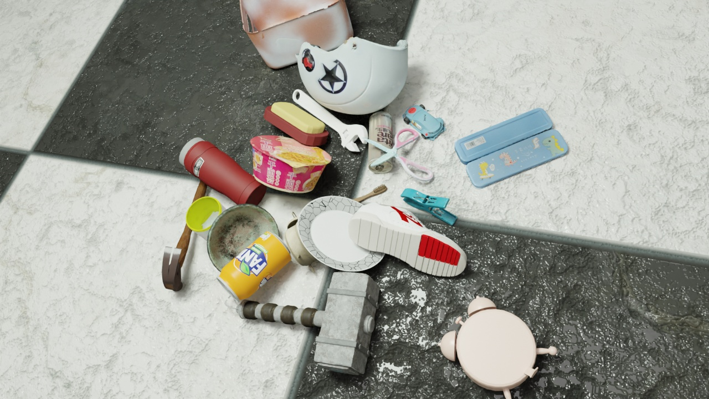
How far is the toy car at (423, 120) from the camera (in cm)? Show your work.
Edges: (407, 109), (440, 134)
True span across the view ≈ 9.4 cm
Span in the image = sqrt((440 - 407)^2 + (134 - 109)^2) = 41 px
Focal length ≈ 510 px
Depth = focal length * true span / span in the image = 510 * 9.4 / 41 = 116.9 cm
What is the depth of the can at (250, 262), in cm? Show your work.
Edges: (226, 290), (282, 241)
True span across the view ≈ 15.0 cm
Span in the image = sqrt((282 - 226)^2 + (290 - 241)^2) = 74 px
Depth = focal length * true span / span in the image = 510 * 15.0 / 74 = 103.4 cm
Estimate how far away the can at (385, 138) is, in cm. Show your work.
Edges: (381, 111), (380, 173)
True span across the view ≈ 14.0 cm
Span in the image = sqrt((381 - 380)^2 + (173 - 111)^2) = 62 px
Depth = focal length * true span / span in the image = 510 * 14.0 / 62 = 115.2 cm
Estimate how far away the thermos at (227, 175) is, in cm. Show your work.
Edges: (183, 146), (260, 201)
True span across the view ≈ 21.9 cm
Span in the image = sqrt((260 - 183)^2 + (201 - 146)^2) = 95 px
Depth = focal length * true span / span in the image = 510 * 21.9 / 95 = 117.6 cm
